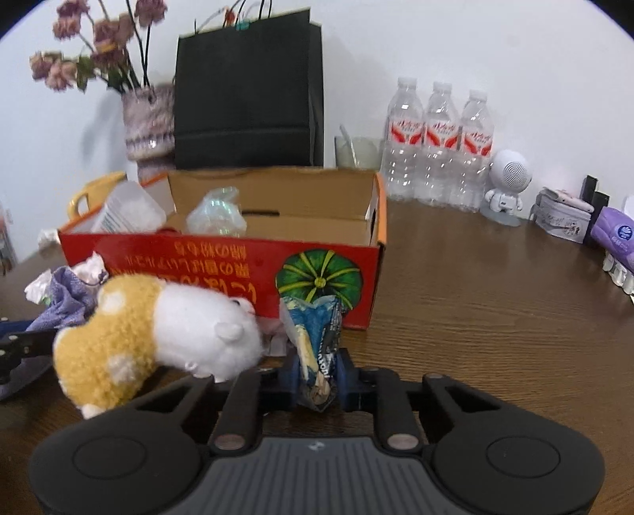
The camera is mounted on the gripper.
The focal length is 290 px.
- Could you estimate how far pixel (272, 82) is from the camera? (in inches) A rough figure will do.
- Looks like 14 inches.
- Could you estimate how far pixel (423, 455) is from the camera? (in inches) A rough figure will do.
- Looks like 2 inches.
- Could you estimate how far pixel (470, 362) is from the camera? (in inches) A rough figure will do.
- Looks like 7 inches.
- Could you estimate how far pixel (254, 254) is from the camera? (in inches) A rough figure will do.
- Looks like 8 inches.
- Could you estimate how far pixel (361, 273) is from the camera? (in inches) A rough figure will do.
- Looks like 7 inches.
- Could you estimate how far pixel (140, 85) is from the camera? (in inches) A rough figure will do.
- Looks like 16 inches.
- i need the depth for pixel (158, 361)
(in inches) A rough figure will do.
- Roughly 6 inches from the viewpoint.
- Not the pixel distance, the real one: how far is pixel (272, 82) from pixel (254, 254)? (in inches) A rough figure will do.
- It comes to 13 inches.
